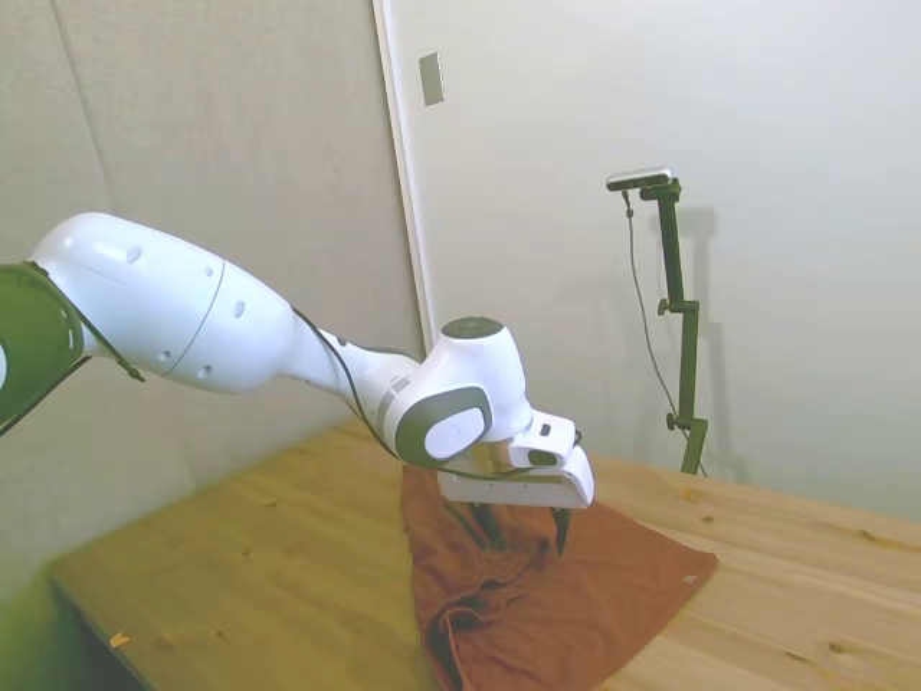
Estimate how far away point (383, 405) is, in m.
0.611
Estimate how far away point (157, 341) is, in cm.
42.5
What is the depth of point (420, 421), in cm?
57.2
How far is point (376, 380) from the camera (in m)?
0.647
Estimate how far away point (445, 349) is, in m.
0.607
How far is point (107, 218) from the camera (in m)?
0.419
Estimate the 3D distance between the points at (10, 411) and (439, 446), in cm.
35.6
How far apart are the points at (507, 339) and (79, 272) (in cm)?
39.1
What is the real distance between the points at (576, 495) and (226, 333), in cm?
44.2
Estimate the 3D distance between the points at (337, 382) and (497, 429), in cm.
18.9
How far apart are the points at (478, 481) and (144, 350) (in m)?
0.429
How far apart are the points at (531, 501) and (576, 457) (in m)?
0.090
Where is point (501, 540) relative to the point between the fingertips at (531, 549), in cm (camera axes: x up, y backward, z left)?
1.0, -0.5, 4.1
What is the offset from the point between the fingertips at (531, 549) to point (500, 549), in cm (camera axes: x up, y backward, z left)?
-0.2, -0.6, 4.3
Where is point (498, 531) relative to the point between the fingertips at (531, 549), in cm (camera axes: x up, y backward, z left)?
2.5, 0.3, 4.6
